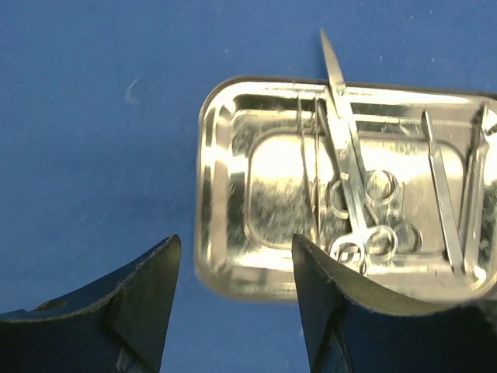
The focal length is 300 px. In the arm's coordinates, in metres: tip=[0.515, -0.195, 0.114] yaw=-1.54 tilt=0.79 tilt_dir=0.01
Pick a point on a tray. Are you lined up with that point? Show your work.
Tray: at (252, 207)
Spot straight below the gripper: (239, 214)
Gap right in the picture ≈ 0.010 m
Gap up in the picture ≈ 0.005 m
Picture right, in the arm's axes = (cos(yaw), sin(yaw)) = (cos(-1.54), sin(-1.54)) = (0.031, -1.000)
Picture up, in the arm's axes = (-sin(yaw), cos(yaw)) = (1.000, 0.031)
Move = gap right × picture right + gap up × picture up = 0.010 × (0.031, -1.000) + 0.005 × (1.000, 0.031) = (0.005, -0.010) m
Target = tip + move = (0.515, -0.195) + (0.005, -0.010) = (0.520, -0.205) m
Distance to move = √(0.005² + (-0.010)²) = 0.011 m
Lined up (within 0.02 m)? 0.011 < 0.02, so yes
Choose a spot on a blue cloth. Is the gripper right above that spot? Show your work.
Blue cloth: at (99, 176)
Spot straight below the gripper: (239, 214)
Gap right in the picture ≈ -0.108 m
Gap up in the picture ≈ 0.029 m
Picture right, in the arm's axes = (cos(yaw), sin(yaw)) = (cos(-1.54), sin(-1.54)) = (0.031, -1.000)
Picture up, in the arm's axes = (-sin(yaw), cos(yaw)) = (1.000, 0.031)
Move = gap right × picture right + gap up × picture up = -0.108 × (0.031, -1.000) + 0.029 × (1.000, 0.031) = (0.026, 0.109) m
Target = tip + move = (0.515, -0.195) + (0.026, 0.109) = (0.541, -0.086) m
Distance to move = √(0.026² + 0.109²) = 0.112 m
Lined up (within 0.02 m)? 0.112 ≥ 0.02, so no
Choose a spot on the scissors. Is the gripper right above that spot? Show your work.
Scissors: at (340, 134)
Spot straight below the gripper: (239, 214)
Gap right in the picture ≈ 0.077 m
Gap up in the picture ≈ 0.062 m
Picture right, in the arm's axes = (cos(yaw), sin(yaw)) = (cos(-1.54), sin(-1.54)) = (0.031, -1.000)
Picture up, in the arm's axes = (-sin(yaw), cos(yaw)) = (1.000, 0.031)
Move = gap right × picture right + gap up × picture up = 0.077 × (0.031, -1.000) + 0.062 × (1.000, 0.031) = (0.064, -0.075) m
Target = tip + move = (0.515, -0.195) + (0.064, -0.075) = (0.579, -0.270) m
Distance to move = √(0.064² + (-0.075)²) = 0.099 m
Lined up (within 0.02 m)? 0.099 ≥ 0.02, so no
